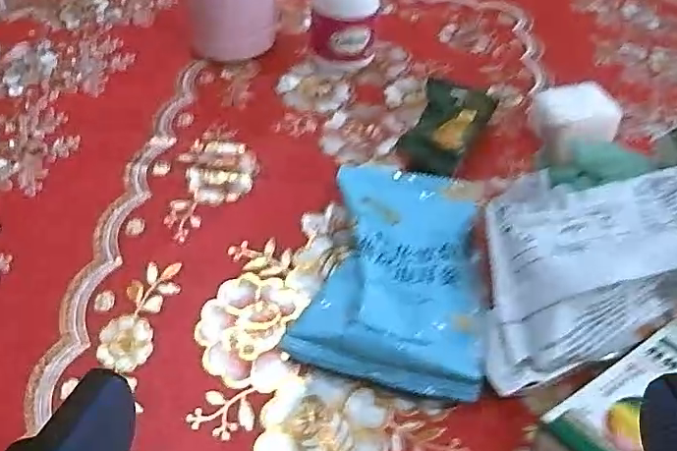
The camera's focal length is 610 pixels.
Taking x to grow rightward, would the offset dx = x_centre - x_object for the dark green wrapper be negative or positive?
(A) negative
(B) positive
(A)
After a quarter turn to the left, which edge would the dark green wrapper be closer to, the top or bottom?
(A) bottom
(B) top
(B)
